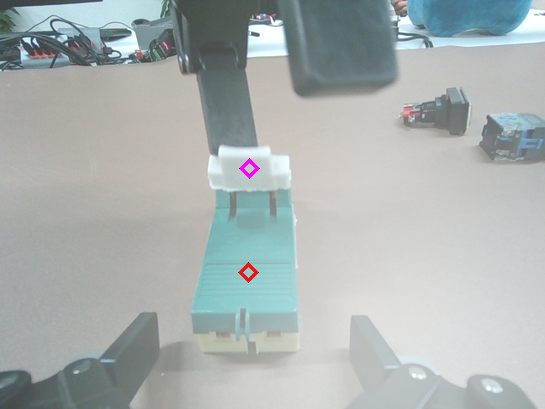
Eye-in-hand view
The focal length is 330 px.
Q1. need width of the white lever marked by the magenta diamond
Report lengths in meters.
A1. 0.024

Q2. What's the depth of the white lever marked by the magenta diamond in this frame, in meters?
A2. 0.167

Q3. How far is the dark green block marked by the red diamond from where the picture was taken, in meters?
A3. 0.146

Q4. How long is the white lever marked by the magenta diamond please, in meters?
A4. 0.043

